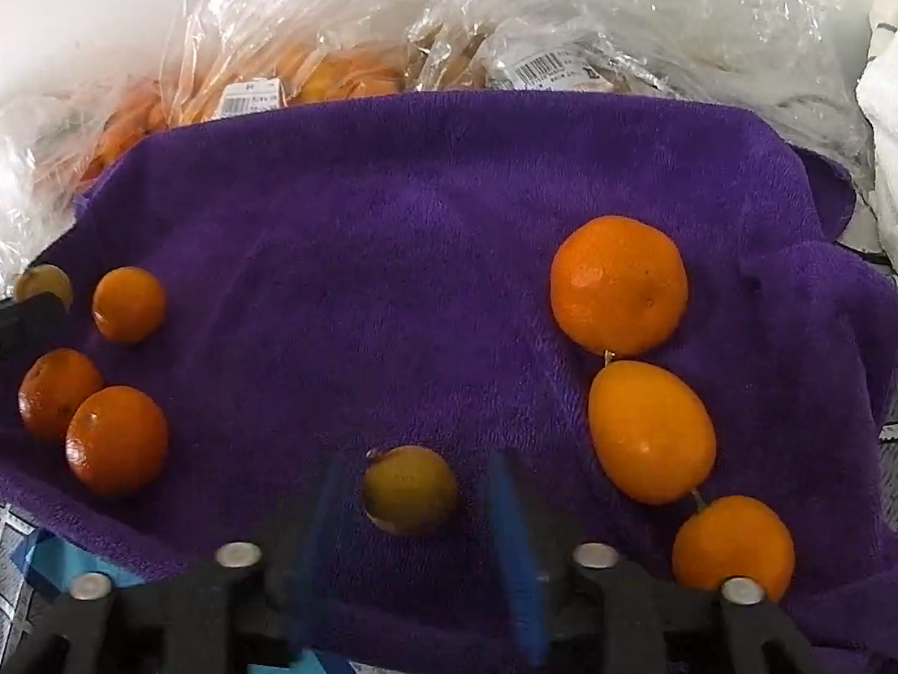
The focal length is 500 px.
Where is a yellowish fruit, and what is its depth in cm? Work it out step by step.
Pixel: (407, 486)
Endpoints: (362, 490), (458, 490)
Apparent span = 458 - 362 = 96 px
True span ≈ 2.2 cm
Distance = focal length × true span / apparent span = 500 × 2.2 / 96 = 11.5 cm
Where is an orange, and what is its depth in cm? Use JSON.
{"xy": [619, 292], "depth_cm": 12.7}
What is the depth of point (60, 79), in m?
0.368
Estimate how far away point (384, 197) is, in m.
0.216
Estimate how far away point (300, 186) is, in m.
0.233
